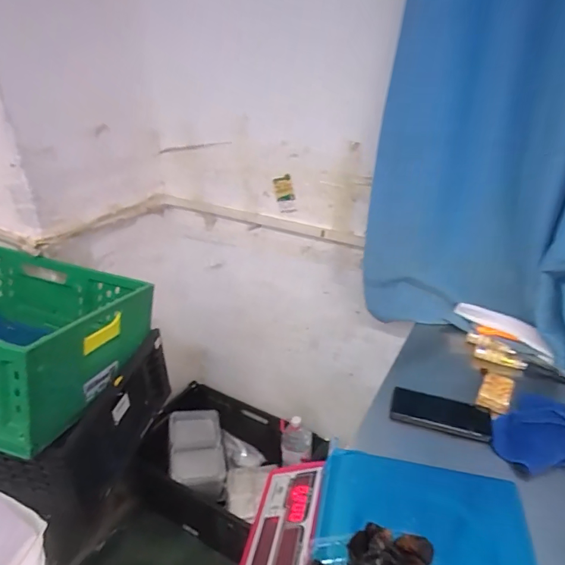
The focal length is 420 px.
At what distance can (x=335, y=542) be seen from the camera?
419mm

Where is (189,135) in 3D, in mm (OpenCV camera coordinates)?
(-286, -453, 1301)

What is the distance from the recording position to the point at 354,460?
0.533m

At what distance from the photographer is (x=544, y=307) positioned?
82.6 cm

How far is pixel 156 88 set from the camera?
1220mm

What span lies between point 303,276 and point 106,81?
79.0 cm

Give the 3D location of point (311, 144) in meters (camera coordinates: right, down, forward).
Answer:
(0.075, -0.358, 1.099)

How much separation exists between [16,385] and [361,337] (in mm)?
842

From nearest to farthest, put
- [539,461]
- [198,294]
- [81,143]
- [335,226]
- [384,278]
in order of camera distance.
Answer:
[539,461] → [384,278] → [335,226] → [81,143] → [198,294]

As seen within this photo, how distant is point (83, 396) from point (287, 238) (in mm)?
663

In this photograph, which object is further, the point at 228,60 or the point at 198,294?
the point at 198,294

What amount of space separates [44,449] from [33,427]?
0.172ft

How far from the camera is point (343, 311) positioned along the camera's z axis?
1218mm

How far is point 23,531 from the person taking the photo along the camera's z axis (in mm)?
297

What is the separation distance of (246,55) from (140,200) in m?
0.613

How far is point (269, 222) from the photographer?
125.8cm

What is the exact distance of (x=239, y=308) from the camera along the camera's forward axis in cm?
141.5

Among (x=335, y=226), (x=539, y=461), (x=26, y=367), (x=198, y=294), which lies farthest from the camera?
(x=198, y=294)

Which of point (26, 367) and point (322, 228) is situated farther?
point (322, 228)

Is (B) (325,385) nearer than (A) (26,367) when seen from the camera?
No

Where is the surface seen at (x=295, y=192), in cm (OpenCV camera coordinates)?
(3.7, -25.0, 117.2)

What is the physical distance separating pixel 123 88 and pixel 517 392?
123.7 cm

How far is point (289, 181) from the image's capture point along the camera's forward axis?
1167 mm
